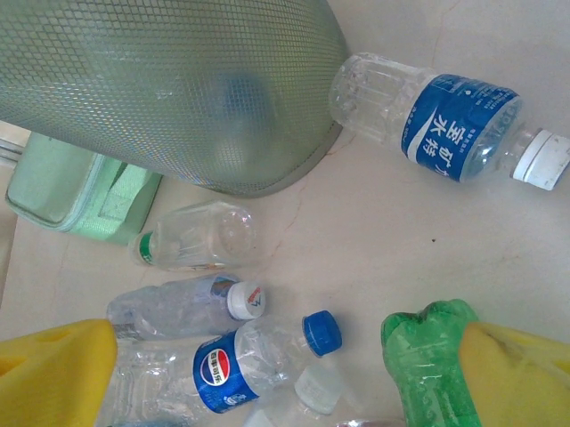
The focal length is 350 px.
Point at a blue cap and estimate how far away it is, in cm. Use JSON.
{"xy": [321, 331], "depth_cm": 25.4}
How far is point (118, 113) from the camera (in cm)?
19.2
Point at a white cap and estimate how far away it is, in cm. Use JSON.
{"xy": [545, 159], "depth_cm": 19.3}
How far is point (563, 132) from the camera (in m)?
0.230
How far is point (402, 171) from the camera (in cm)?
28.3
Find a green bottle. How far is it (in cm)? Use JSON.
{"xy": [420, 342], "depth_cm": 19.9}
